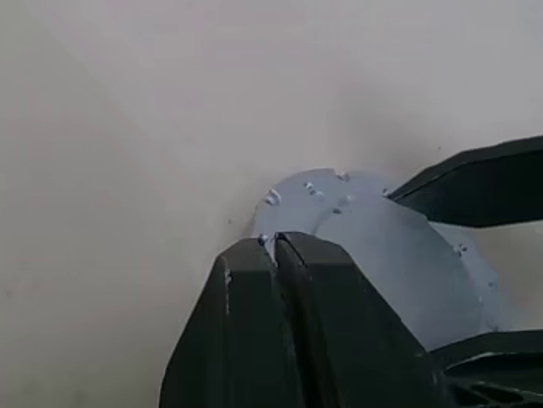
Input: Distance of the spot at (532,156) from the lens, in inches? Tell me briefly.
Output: 8 inches or so.
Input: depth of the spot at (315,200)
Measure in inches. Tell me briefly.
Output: 8 inches from the camera.
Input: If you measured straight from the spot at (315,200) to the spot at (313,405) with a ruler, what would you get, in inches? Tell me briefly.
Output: Straight line: 6 inches.
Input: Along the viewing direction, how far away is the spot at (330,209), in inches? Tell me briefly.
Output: The depth is 8 inches.
